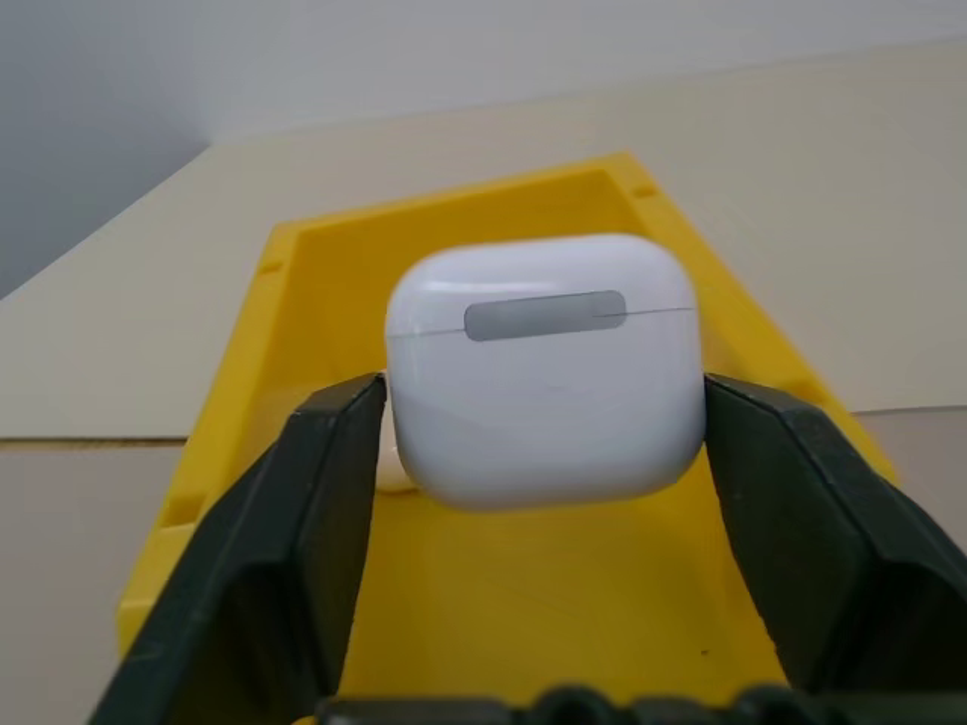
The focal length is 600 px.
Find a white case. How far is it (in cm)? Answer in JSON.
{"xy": [544, 372], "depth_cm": 8.9}
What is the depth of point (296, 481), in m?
0.066
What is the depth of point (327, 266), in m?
0.183
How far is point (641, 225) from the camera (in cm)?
15.1
